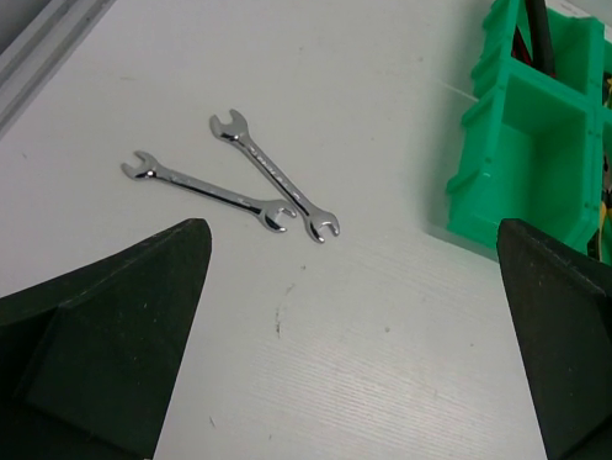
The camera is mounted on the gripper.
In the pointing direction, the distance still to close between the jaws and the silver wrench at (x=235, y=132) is 22.8 cm.
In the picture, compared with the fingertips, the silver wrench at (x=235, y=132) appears higher.
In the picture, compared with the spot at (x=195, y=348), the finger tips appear higher.
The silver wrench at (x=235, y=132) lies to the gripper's left.
